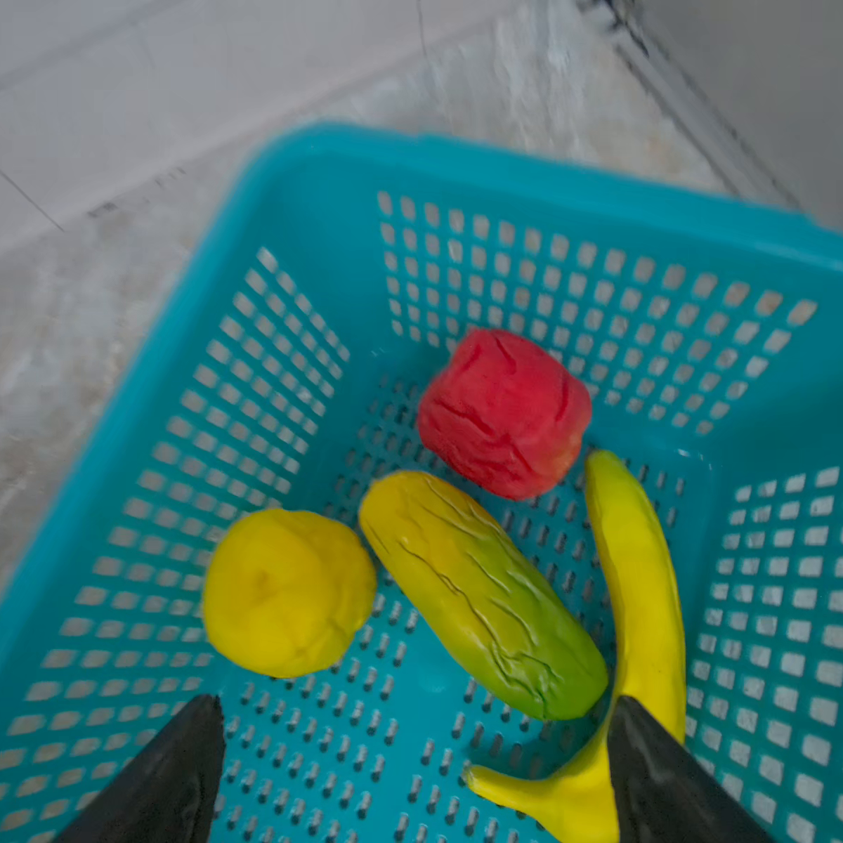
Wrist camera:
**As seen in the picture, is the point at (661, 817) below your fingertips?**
yes

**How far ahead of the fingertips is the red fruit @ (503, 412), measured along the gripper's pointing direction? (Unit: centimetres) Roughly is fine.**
11 centimetres

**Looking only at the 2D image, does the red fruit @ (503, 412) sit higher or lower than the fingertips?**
higher

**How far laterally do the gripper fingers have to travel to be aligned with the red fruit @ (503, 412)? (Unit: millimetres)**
36 millimetres right

